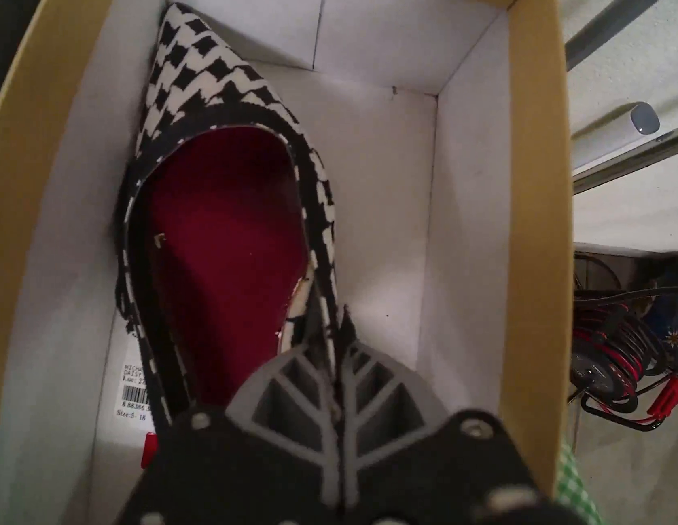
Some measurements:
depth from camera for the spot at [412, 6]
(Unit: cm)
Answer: Approx. 14.0 cm
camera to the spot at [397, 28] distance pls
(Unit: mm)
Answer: Approx. 153 mm
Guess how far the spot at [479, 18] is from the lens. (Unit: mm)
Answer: Approx. 142 mm
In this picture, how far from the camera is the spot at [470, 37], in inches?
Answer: Approx. 6.0 in
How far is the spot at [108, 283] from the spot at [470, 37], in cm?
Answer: Approx. 18.1 cm
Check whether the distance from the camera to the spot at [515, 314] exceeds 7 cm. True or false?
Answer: True
